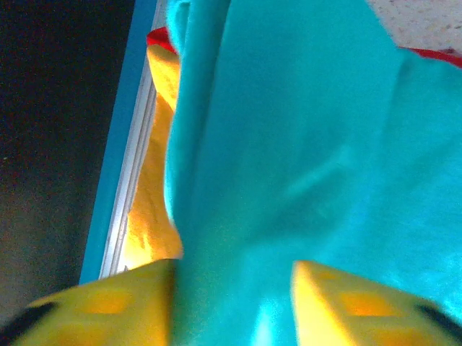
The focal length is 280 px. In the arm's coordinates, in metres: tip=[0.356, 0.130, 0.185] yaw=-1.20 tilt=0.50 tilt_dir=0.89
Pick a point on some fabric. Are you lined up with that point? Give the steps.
Fabric: at (153, 239)
Where the gripper would land: (285, 201)
Error right in the image ≈ -0.090 m
Error up in the image ≈ -0.022 m
Image right, in the arm's axes = (cos(yaw), sin(yaw)) = (cos(-1.20), sin(-1.20)) = (0.362, -0.932)
Image up, in the arm's axes = (-sin(yaw), cos(yaw)) = (0.932, 0.362)
Move = error right × image right + error up × image up = -0.090 × (0.362, -0.932) + (-0.022) × (0.932, 0.362) = (-0.053, 0.076) m
New position = tip + move = (0.356, 0.130) + (-0.053, 0.076) = (0.303, 0.206) m
Distance to move = √((-0.053)² + 0.076²) = 0.093 m
Lined up (within 0.02 m)? 0.093 ≥ 0.02, so no
